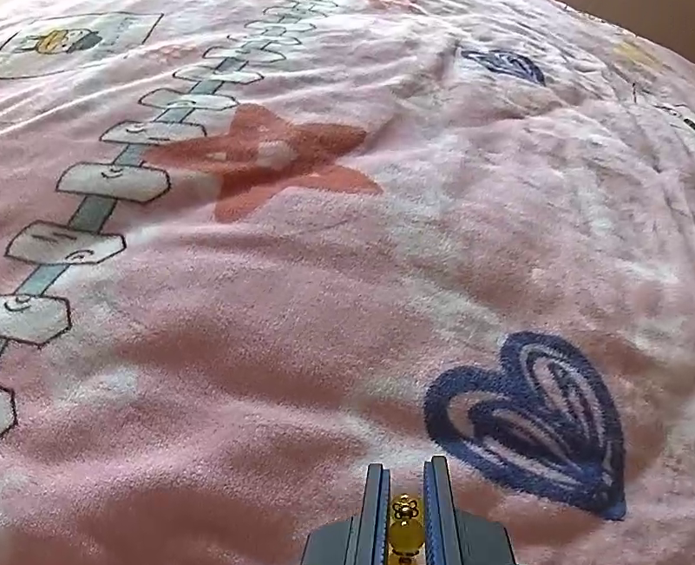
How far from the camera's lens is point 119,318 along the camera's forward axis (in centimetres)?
26.5

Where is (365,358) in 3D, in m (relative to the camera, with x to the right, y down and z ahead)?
(0.009, 0.039, 0.273)

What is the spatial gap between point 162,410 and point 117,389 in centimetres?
2.6

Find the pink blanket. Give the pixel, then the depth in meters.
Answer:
(318, 279), 0.306 meters

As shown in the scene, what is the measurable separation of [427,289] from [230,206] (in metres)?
0.138

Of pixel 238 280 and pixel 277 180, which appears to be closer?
pixel 238 280

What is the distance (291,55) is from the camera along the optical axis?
53.6 centimetres

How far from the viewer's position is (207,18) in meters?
0.599

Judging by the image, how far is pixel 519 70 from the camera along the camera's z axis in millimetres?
663

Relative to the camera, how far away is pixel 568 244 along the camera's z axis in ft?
1.242

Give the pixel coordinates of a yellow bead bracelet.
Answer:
(405,539)

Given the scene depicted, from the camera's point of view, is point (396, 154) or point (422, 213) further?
point (396, 154)

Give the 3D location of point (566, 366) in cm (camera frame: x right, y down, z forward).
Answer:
(12.8, 4.7, 29.1)

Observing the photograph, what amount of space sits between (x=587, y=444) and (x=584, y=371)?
0.158 feet

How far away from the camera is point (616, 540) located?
224 millimetres

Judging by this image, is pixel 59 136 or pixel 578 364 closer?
pixel 578 364

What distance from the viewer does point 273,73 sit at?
0.492m

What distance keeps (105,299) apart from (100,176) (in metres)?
0.118

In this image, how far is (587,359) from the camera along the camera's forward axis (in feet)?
0.979
